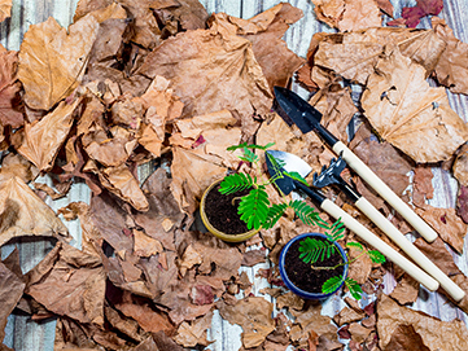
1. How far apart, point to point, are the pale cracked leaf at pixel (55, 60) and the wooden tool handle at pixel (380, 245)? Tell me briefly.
roughly 0.352 meters
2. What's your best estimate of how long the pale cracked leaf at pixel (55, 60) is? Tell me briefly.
Probably 0.102 meters.
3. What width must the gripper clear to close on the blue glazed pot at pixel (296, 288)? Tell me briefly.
Roughly 0.062 meters.
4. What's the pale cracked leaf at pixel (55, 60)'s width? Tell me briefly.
I'd put it at 0.064 meters.
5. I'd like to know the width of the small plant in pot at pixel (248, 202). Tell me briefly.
0.099 meters or so.
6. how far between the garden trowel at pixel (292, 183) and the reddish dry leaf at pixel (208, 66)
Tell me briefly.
Around 0.139 meters, point to point.
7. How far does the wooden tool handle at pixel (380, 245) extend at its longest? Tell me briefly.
Somewhere around 0.134 meters.
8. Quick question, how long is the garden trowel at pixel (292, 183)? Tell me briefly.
That's around 0.207 meters.
